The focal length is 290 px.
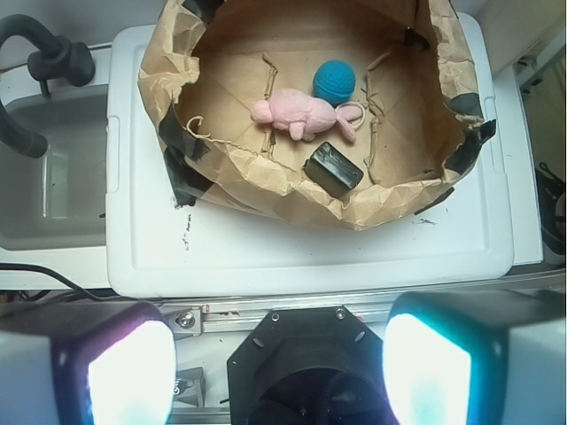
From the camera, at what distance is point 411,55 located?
0.282 metres

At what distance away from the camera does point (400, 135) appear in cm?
29.0

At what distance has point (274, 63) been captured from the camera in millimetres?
306

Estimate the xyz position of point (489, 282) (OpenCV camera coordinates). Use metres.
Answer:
(0.244, 0.072, 0.307)

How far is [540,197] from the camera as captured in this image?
31.4cm

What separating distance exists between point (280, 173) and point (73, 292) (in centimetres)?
30.5

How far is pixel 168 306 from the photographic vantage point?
317 mm

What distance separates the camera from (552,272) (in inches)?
12.10

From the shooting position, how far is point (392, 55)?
29.4 cm

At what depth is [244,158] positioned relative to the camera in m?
0.192

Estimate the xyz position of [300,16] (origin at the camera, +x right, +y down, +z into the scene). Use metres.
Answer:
(0.033, -0.208, 0.292)

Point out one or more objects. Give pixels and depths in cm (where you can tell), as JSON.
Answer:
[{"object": "black hexagonal base plate", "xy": [305, 373]}, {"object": "box", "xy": [332, 169], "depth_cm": 26.0}, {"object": "grey sink", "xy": [48, 176]}]
